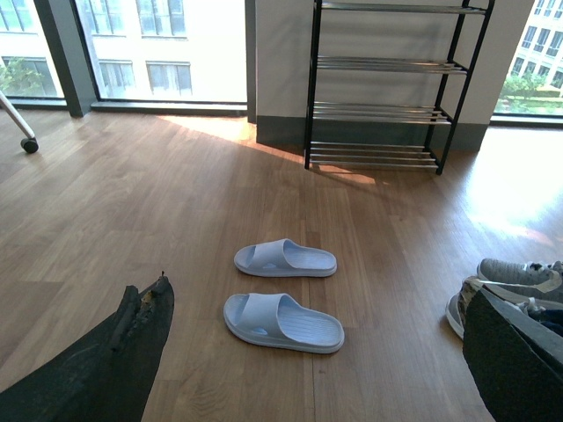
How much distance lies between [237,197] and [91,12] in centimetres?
128.6

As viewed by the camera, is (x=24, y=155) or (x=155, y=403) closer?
(x=155, y=403)

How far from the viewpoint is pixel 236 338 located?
0.671m

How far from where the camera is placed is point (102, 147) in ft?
4.703

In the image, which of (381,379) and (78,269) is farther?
(78,269)

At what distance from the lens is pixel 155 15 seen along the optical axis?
1.640m

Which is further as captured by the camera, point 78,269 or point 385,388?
point 78,269

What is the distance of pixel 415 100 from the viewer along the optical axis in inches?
51.66

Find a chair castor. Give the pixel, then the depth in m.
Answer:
(29, 145), 1.360 m

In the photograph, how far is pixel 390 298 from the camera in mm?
756

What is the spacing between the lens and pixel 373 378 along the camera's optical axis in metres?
0.611

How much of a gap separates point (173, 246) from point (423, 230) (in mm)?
663

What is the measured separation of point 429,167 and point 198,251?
0.887 meters

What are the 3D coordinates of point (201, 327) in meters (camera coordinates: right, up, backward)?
(-0.158, -0.220, -0.690)

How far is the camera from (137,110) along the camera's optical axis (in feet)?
5.813

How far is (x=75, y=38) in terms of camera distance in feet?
5.298

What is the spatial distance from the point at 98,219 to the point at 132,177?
10.33 inches

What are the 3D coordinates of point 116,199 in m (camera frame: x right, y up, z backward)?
(-0.510, 0.052, -1.084)
